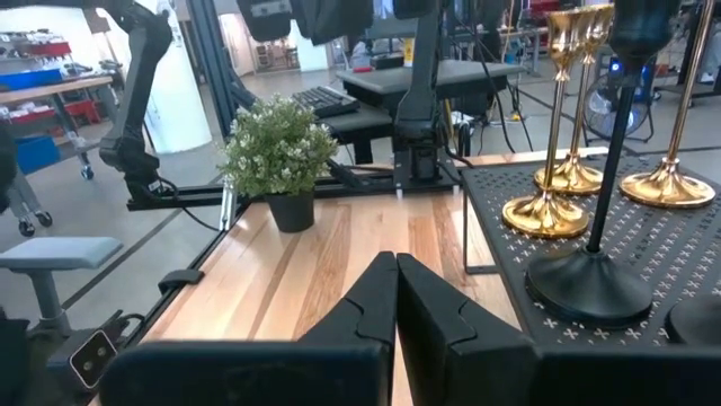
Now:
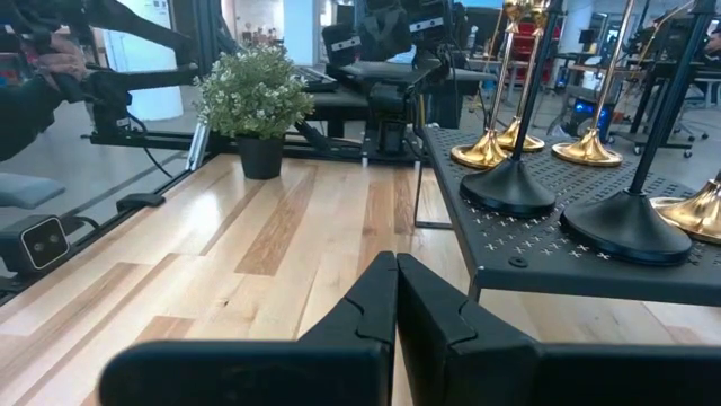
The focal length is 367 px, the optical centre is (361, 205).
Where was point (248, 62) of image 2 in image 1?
[265, 122]
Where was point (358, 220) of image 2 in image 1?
hidden
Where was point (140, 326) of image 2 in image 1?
out of view
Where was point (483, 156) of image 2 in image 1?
[541, 222]
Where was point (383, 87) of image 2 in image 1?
[409, 119]
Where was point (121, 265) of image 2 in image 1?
hidden
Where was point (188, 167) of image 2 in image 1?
[222, 227]
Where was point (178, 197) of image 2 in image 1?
[216, 268]
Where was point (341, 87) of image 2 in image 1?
[362, 105]
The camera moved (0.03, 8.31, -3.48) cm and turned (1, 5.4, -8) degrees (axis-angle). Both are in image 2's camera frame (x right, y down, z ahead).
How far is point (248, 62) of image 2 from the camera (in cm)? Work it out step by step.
Match in image 1: (265, 122)
Lens distortion: small
With the camera's turn undone = (265, 122) rotated by (-1, -5.4, 8) degrees = (240, 111)
Disparity in y = 111 - 62 = 49 px
Pixels from centre = 111 - 205 = -94 px
Depth = (focal length * move down - pixels from centre * move ahead) / disparity = (367 * 8.31 - (-94) * (-3.48)) / 49 = (3049.77 - 327.12) / 49 = 2722.65 / 49 = 55.6 cm
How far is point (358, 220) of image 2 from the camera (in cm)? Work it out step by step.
Match in image 1: hidden, so can't triangulate
Estimated depth ~ 53.7 cm
